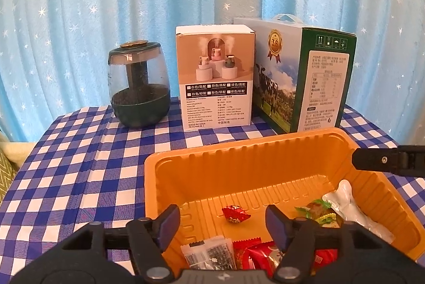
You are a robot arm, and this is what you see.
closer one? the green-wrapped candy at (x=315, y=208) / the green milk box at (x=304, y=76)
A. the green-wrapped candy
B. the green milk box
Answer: A
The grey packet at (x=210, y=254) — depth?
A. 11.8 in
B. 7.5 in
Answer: B
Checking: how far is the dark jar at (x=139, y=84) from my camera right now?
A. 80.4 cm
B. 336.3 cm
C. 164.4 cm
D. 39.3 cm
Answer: D
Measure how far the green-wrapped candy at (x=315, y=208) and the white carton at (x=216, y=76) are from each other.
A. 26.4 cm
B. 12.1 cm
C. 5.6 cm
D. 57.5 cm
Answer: A
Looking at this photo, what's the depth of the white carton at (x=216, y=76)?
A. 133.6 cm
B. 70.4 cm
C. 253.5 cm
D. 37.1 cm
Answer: D
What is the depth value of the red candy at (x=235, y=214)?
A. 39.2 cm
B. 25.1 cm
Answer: B
